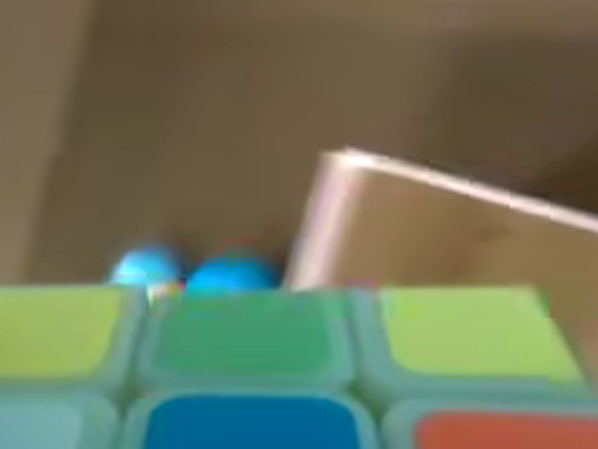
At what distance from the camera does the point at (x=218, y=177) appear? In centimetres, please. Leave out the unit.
65.3
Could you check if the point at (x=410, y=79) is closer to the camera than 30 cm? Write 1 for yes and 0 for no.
0
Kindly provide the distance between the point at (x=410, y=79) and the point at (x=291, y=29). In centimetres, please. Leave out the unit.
14.8
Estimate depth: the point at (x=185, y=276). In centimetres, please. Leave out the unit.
66.4
